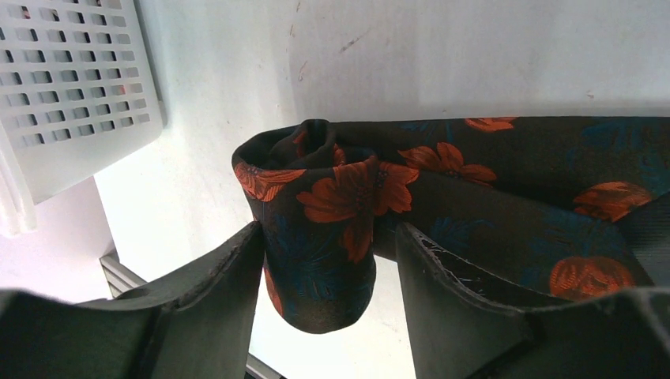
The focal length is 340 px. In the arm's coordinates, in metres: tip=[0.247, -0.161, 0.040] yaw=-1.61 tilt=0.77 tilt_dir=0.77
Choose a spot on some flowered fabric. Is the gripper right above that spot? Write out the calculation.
Flowered fabric: at (515, 187)
Where the gripper would land: (331, 230)
Gap right in the image ≈ 0.065 m
Gap up in the image ≈ 0.027 m
Image right, in the arm's axes = (cos(yaw), sin(yaw)) = (cos(-1.61), sin(-1.61)) = (-0.039, -0.999)
Image up, in the arm's axes = (-sin(yaw), cos(yaw)) = (0.999, -0.039)
Move = gap right * image right + gap up * image up = 0.065 * (-0.039, -0.999) + 0.027 * (0.999, -0.039) = (0.024, -0.066) m
Goal = tip + move = (0.247, -0.161) + (0.024, -0.066) = (0.271, -0.227) m
Length of the move = sqrt(0.024^2 + (-0.066)^2) = 0.070 m
Lined up (within 0.02 m)? 0.070 >= 0.02, so no
